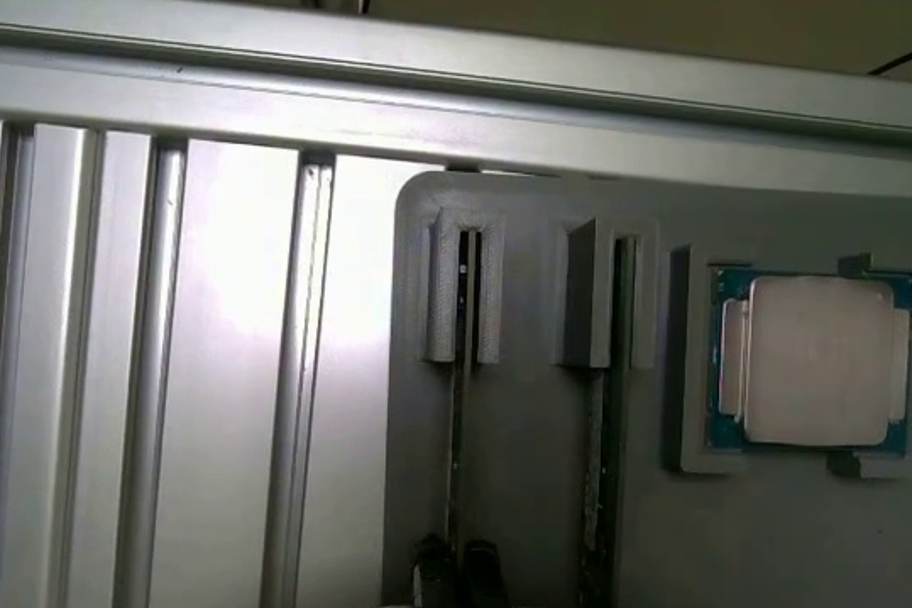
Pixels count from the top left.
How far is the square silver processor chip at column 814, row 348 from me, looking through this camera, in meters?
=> 0.162
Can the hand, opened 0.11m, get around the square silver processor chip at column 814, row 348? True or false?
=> true
